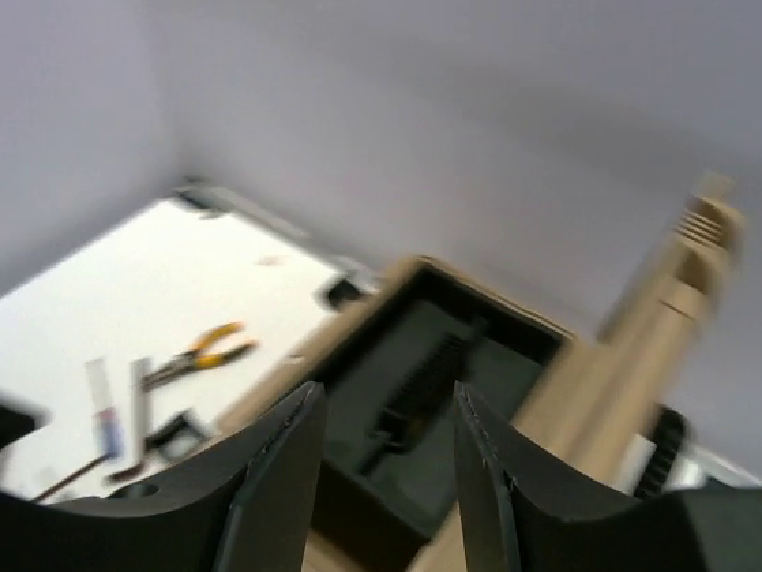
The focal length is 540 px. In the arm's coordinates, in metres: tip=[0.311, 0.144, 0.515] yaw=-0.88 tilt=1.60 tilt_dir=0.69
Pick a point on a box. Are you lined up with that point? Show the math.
Box: at (424, 369)
Where the gripper would land if lowered vertically: below the picture
Offset right in the picture ≈ 0.040 m
Offset up in the picture ≈ 0.257 m
Picture right, in the arm's axes = (cos(yaw), sin(yaw)) = (cos(-0.88), sin(-0.88)) = (0.637, -0.771)
Picture up, in the arm's axes = (-sin(yaw), cos(yaw)) = (0.771, 0.637)
Move = offset right * picture right + offset up * picture up = 0.040 * (0.637, -0.771) + 0.257 * (0.771, 0.637) = (0.224, 0.133) m
Goal = tip + move = (0.311, 0.144) + (0.224, 0.133) = (0.535, 0.277) m
Distance to move = sqrt(0.224^2 + 0.133^2) = 0.261 m
Lined up (within 0.02 m)? 0.261 >= 0.02, so no
